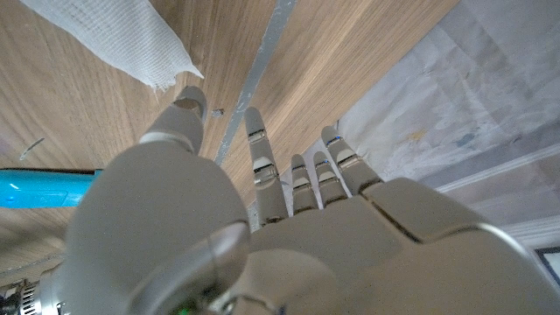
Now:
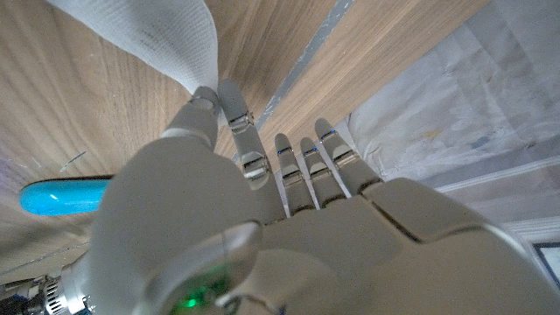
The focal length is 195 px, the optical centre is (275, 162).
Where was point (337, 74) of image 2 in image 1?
[308, 72]
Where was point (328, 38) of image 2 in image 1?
[286, 28]
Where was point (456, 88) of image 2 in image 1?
[436, 87]
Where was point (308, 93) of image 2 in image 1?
[281, 91]
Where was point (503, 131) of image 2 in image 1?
[487, 126]
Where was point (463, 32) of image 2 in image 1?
[437, 33]
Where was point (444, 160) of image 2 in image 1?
[432, 161]
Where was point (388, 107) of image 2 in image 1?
[372, 111]
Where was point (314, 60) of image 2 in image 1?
[277, 53]
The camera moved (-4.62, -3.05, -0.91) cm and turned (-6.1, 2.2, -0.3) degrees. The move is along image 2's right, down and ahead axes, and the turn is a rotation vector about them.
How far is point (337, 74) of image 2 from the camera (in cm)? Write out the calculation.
Same point in image 1: (308, 72)
Lens distortion: small, but non-square pixels can throw off triangulation
Depth by eye: about 25.6 cm
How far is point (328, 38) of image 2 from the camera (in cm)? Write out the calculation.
Same point in image 1: (286, 28)
Lens distortion: small, but non-square pixels can throw off triangulation
Depth by eye: about 18.4 cm
